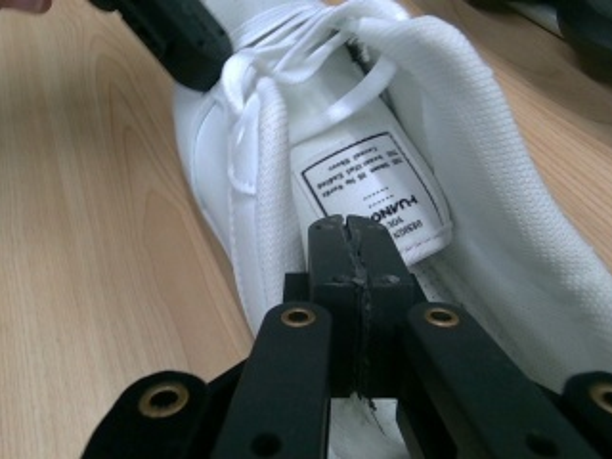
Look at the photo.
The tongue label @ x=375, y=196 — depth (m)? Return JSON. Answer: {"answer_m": 0.125}
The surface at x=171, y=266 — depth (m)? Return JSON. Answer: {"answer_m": 0.203}
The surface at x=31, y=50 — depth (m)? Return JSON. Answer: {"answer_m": 0.328}
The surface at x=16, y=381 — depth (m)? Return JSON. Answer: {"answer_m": 0.187}
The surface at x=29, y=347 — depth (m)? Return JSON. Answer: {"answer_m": 0.195}
